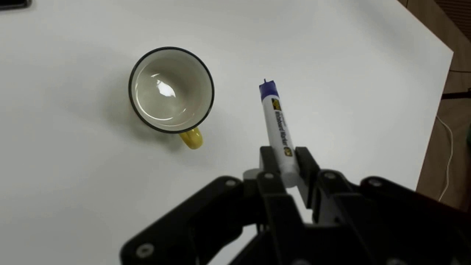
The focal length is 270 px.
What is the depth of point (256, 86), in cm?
44.0
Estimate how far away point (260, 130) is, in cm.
44.7
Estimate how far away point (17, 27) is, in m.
0.31
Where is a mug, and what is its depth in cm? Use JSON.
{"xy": [172, 107], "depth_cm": 37.2}
